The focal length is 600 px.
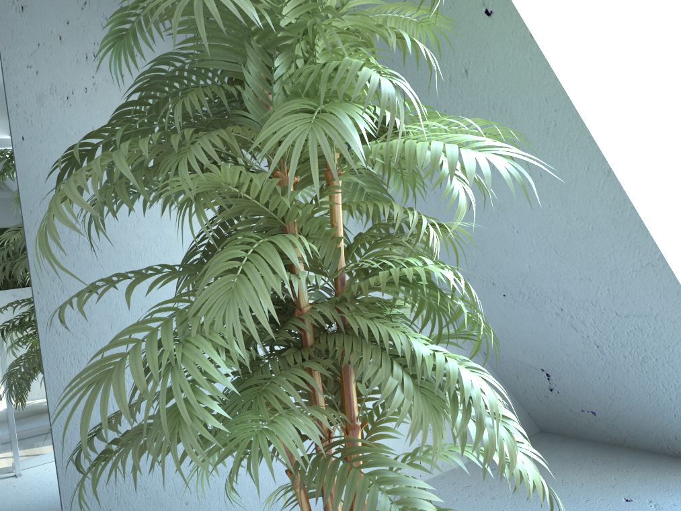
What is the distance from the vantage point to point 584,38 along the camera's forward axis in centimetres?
167

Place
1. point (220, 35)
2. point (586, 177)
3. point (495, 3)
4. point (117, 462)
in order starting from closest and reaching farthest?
1. point (117, 462)
2. point (220, 35)
3. point (495, 3)
4. point (586, 177)

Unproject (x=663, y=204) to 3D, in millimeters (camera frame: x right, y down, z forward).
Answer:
(988, -157, 1824)

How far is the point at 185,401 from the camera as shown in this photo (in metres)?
0.83

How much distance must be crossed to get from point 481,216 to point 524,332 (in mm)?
652

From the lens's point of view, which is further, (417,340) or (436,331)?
(436,331)

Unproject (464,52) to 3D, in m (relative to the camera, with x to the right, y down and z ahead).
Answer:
(0.35, -0.58, 1.71)

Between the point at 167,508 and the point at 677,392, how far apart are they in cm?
188

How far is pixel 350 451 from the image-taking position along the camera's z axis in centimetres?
106

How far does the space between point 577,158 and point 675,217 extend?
0.40 metres

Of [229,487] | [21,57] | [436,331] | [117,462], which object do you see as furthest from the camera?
[436,331]

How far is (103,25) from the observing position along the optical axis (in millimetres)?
2049

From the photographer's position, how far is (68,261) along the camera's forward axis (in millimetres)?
1924

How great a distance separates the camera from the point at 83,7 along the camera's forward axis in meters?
2.02

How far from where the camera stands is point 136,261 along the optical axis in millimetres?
2041

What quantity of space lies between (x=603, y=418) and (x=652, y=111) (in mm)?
1433

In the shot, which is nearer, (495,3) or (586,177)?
(495,3)

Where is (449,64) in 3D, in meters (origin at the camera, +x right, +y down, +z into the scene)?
(0.32, -0.57, 1.77)

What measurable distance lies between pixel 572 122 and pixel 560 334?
103 cm

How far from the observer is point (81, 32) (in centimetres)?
201

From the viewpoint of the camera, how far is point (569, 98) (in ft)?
5.29

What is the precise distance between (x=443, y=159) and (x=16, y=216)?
1466mm
